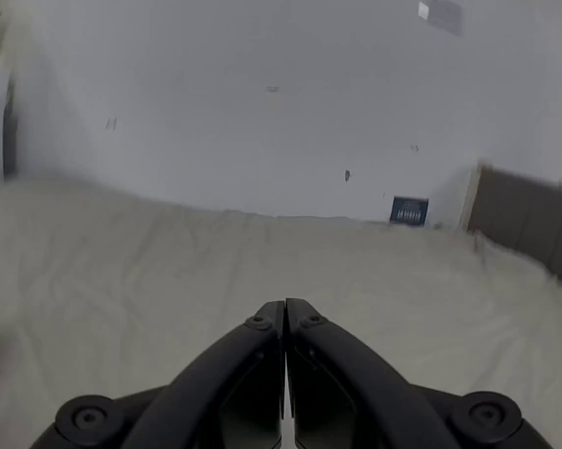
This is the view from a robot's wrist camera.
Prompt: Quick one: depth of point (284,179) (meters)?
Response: 1.075

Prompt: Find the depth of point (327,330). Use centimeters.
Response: 8.6

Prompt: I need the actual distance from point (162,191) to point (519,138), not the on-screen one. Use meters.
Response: 1.735

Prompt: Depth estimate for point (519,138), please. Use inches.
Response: 41.1

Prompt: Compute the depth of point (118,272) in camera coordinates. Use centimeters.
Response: 56.3

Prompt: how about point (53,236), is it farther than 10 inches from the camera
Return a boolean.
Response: true

